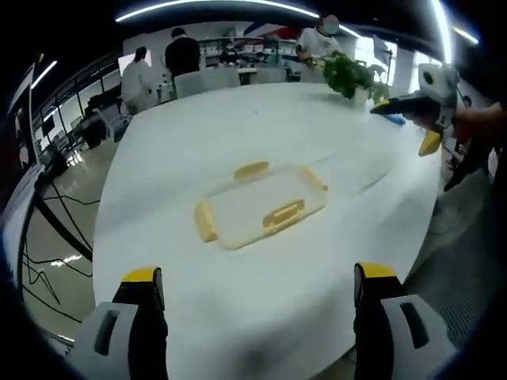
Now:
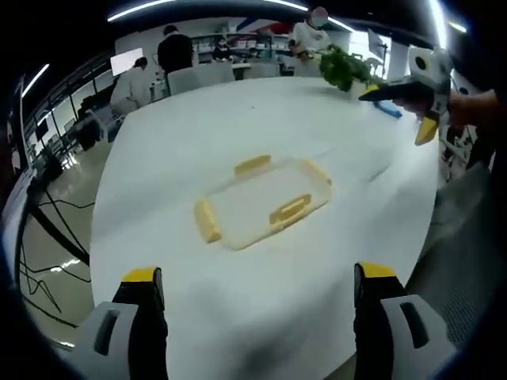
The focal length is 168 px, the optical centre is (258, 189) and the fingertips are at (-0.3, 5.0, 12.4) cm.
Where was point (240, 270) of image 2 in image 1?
[234, 269]
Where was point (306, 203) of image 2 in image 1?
[299, 208]
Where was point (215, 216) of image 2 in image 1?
[213, 217]
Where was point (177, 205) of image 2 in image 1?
[178, 206]
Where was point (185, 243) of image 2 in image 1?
[184, 243]
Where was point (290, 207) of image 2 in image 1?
[283, 211]
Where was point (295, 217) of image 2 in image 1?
[289, 221]
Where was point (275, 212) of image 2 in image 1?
[268, 216]
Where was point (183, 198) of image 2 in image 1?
[184, 199]
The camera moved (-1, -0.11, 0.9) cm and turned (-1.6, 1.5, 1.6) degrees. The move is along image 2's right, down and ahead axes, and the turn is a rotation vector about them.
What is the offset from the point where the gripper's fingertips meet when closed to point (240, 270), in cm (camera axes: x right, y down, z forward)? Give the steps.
Match in image 1: (234, 269)
Lens distortion: small
Without the rotation = (234, 269) rotated by (1.6, -1.5, -1.6) degrees = (232, 264)
Disparity in x = 232 − 240 = -8 px, too small to triangulate
Depth by eye ≈ 16.8 cm
Right of the camera ≈ -2.0 cm
Down from the camera ≈ 8.8 cm
Offset = (right, down, depth) − fingertips = (-2.0, 8.8, 16.8) − (-0.3, 5.0, 12.4) = (-1.7, 3.8, 4.4) cm
Between the fingers? no
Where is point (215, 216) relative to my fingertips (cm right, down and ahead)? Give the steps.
Match in image 1: (213, 217)
Lens distortion: small
Without the rotation = (213, 217) rotated by (1.6, -1.5, -1.6) degrees = (209, 214)
Disparity in x = 209 − 215 = -6 px, too small to triangulate
Depth by eye ≈ 21.8 cm
Right of the camera ≈ -5.8 cm
Down from the camera ≈ 3.6 cm
Offset = (right, down, depth) − fingertips = (-5.8, 3.6, 21.8) − (-0.3, 5.0, 12.4) = (-5.5, -1.4, 9.4) cm
Between the fingers? no
